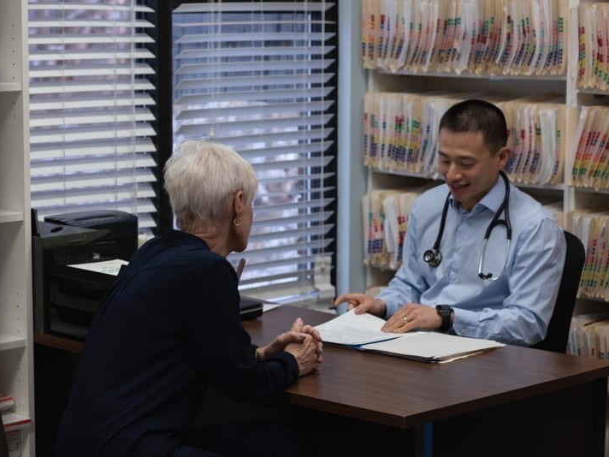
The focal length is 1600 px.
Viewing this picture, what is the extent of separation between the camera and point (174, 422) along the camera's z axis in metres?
3.24

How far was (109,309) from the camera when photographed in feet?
10.9

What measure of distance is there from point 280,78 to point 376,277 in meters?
1.08

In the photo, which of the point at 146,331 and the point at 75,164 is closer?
the point at 146,331

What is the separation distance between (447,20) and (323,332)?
8.28 feet

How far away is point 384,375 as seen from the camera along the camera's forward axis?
11.9 ft

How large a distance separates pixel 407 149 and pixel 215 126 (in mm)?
826

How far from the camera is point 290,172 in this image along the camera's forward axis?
23.3ft

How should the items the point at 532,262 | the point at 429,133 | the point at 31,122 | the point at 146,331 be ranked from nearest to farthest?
1. the point at 146,331
2. the point at 532,262
3. the point at 31,122
4. the point at 429,133

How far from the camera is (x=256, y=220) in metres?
6.84

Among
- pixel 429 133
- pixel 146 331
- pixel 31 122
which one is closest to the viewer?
pixel 146 331

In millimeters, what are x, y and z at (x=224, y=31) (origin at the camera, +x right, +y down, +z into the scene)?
(-325, -801, 6496)

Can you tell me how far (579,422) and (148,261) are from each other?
123cm

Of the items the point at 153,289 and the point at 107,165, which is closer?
the point at 153,289

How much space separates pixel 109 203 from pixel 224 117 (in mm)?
810

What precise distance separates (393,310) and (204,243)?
1.54 m

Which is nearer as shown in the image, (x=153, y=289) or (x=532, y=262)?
(x=153, y=289)

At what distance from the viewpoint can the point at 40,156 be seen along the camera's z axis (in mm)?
5626

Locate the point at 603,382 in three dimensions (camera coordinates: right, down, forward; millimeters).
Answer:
(740, 382, 3956)

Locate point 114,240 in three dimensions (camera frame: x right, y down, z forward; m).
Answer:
(-0.60, 0.04, 5.01)

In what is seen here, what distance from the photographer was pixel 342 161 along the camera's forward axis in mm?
7199

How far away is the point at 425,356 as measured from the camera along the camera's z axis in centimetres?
380

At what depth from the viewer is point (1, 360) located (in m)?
4.66
